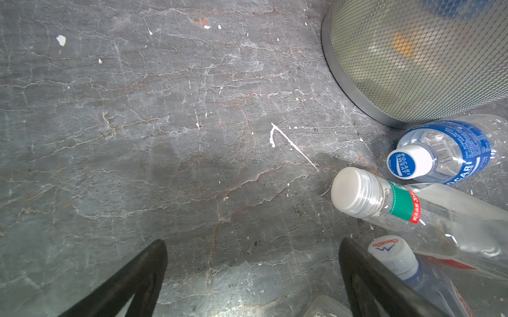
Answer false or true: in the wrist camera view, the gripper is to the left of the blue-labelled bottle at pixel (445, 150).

True

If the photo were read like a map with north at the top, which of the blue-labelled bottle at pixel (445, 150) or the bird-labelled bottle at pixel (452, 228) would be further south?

The bird-labelled bottle

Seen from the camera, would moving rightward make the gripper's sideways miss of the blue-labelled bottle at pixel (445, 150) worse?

No

